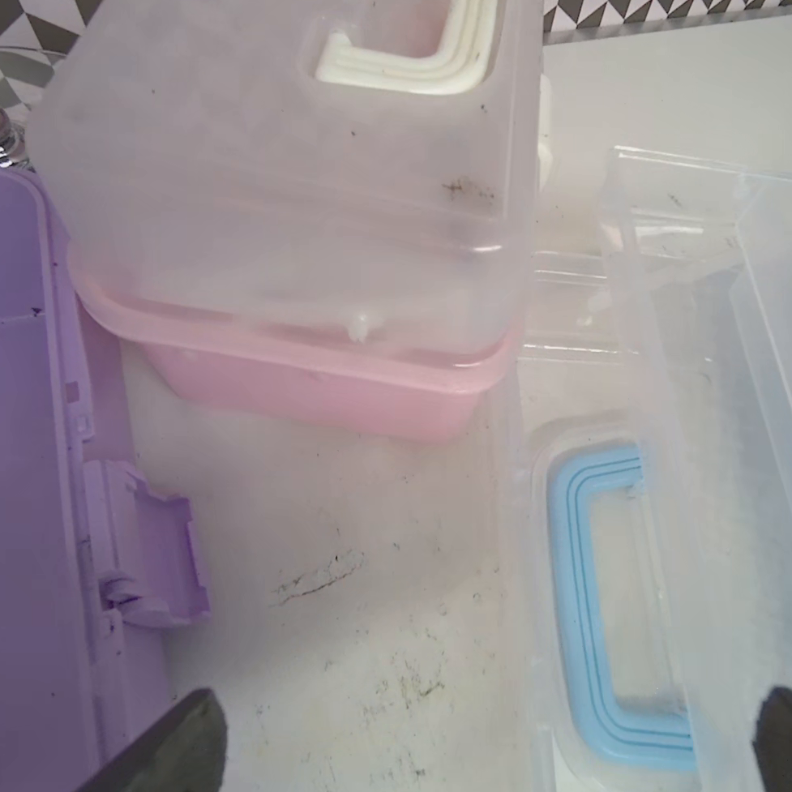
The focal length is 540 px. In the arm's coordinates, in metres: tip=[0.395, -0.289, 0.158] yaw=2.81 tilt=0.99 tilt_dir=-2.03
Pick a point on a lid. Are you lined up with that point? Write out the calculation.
Lid: pixel (288, 115)
Spot straight below the gripper: (381, 702)
Error right in the picture: about -0.047 m
Error up in the picture: about 0.137 m
Picture right, in the arm's axes = (cos(yaw), sin(yaw)) = (cos(2.81), sin(2.81)) = (-0.946, 0.326)
Picture up, in the arm's axes = (-sin(yaw), cos(yaw)) = (-0.326, -0.946)
Move = error right * picture right + error up * picture up = -0.047 * (-0.946, 0.326) + 0.137 * (-0.326, -0.946) = (0.000, -0.145) m
Goal = tip + move = (0.395, -0.289) + (0.000, -0.145) = (0.395, -0.434) m
Distance to move = sqrt(0.000^2 + (-0.145)^2) = 0.145 m
Lined up (within 0.02 m)? 0.145 >= 0.02, so no
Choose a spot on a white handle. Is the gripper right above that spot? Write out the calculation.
White handle: pixel (450, 71)
Spot straight below the gripper: (381, 702)
Error right in the picture: about 0.000 m
Error up in the picture: about 0.164 m
Picture right, in the arm's axes = (cos(yaw), sin(yaw)) = (cos(2.81), sin(2.81)) = (-0.946, 0.326)
Picture up, in the arm's axes = (-sin(yaw), cos(yaw)) = (-0.326, -0.946)
Move = error right * picture right + error up * picture up = 0.000 * (-0.946, 0.326) + 0.164 * (-0.326, -0.946) = (-0.053, -0.155) m
Goal = tip + move = (0.395, -0.289) + (-0.053, -0.155) = (0.342, -0.444) m
Distance to move = sqrt((-0.053)^2 + (-0.155)^2) = 0.164 m
Lined up (within 0.02 m)? 0.164 >= 0.02, so no
